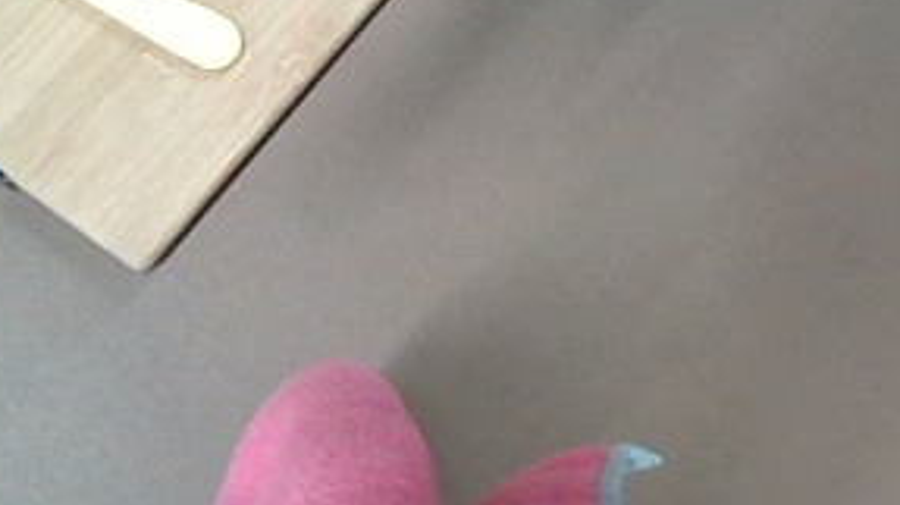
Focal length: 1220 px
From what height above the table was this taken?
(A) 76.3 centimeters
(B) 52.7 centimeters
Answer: (B)
